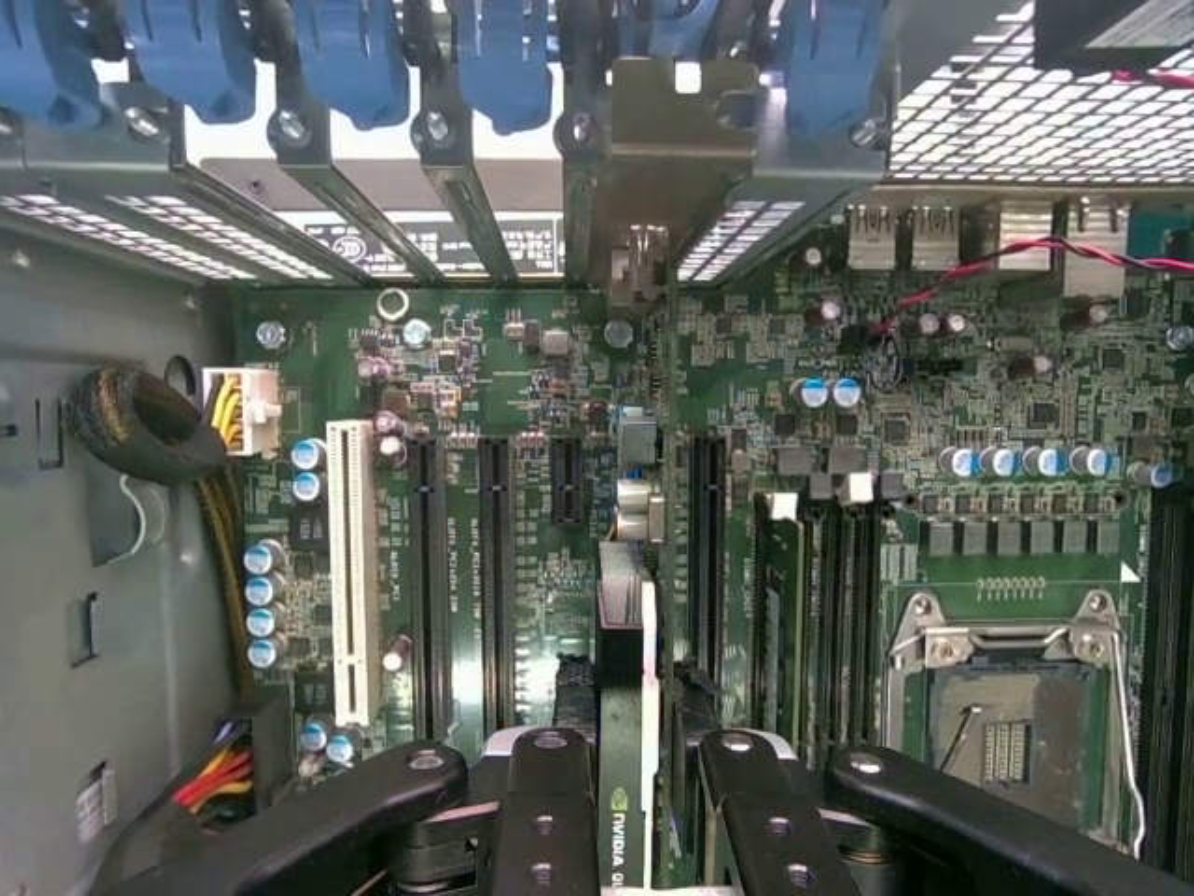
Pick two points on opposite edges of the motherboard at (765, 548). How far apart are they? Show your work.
Physical span: about 27.6 cm
Opposite edges: (246, 530), (1150, 562)
Apparent span = sqrt((1150 - 246)^2 + (562 - 530)^2) = 905 px
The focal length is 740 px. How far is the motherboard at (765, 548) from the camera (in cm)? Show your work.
Distance = focal length * physical span / apparent span = 740 * 27.6 / 905 = 22.6 cm
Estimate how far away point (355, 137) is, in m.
0.10
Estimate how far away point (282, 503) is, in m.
0.21
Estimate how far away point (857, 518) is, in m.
0.21
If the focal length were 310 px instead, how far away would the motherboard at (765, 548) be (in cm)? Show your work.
Distance = focal length * physical span / apparent span = 310 * 27.6 / 905 = 9.5 cm
